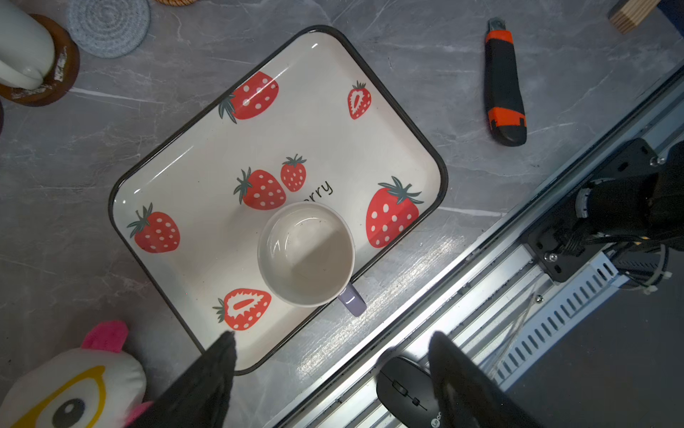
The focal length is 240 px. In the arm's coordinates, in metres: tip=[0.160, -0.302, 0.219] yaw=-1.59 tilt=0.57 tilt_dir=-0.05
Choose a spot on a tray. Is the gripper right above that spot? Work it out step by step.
Tray: at (281, 144)
Spot straight below the gripper: (327, 282)
Offset right in the picture ≈ -0.058 m
Offset up in the picture ≈ 0.150 m
Picture right, in the arm's axes = (cos(yaw), sin(yaw)) = (cos(-1.59), sin(-1.59)) = (-0.019, -1.000)
Picture up, in the arm's axes = (-sin(yaw), cos(yaw)) = (1.000, -0.019)
Move = offset right × picture right + offset up × picture up = -0.058 × (-0.019, -1.000) + 0.150 × (1.000, -0.019) = (0.151, 0.055) m
Goal = tip + move = (0.160, -0.302) + (0.151, 0.055) = (0.311, -0.247) m
Distance to move = √(0.151² + 0.055²) = 0.161 m
Lined up (within 0.02 m)? 0.161 ≥ 0.02, so no
